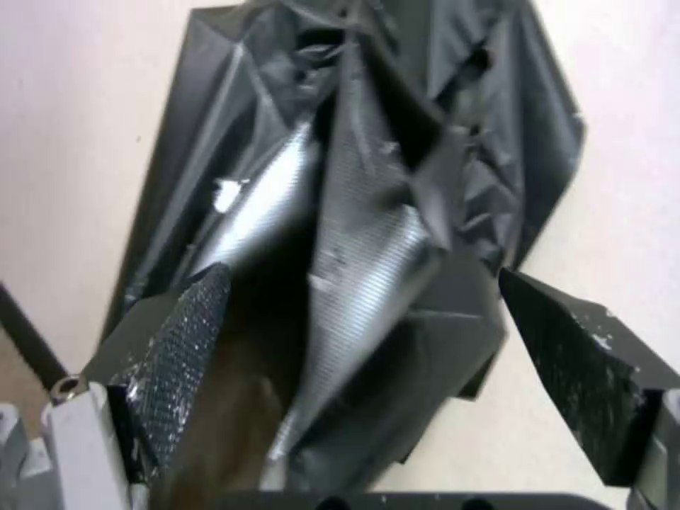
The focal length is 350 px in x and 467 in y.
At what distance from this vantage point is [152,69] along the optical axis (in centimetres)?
44.4

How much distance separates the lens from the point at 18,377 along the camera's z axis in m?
0.595

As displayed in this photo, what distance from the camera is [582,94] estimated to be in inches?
10.35

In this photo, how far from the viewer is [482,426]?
344 millimetres

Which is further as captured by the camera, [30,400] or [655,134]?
[30,400]

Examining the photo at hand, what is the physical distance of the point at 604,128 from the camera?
0.262 metres

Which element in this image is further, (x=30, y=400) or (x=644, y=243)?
(x=30, y=400)

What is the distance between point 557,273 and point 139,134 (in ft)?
1.700

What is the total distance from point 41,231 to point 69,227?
3.38 inches

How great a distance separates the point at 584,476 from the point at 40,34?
0.825 metres

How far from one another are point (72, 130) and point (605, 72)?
0.680 metres

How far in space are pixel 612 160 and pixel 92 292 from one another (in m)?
0.721

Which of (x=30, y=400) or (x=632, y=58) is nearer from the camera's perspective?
(x=632, y=58)

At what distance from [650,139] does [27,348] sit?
0.916 metres

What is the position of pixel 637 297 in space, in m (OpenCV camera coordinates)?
(0.242, 0.025, 0.273)

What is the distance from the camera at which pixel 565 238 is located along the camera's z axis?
0.938ft

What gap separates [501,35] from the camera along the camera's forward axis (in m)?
0.243

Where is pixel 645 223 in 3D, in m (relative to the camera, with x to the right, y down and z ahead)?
(0.239, -0.019, 0.263)

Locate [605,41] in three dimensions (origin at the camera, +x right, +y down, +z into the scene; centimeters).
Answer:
(20.0, -12.1, 25.3)

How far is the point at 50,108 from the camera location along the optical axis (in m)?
0.547

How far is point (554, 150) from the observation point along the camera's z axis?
0.815 ft
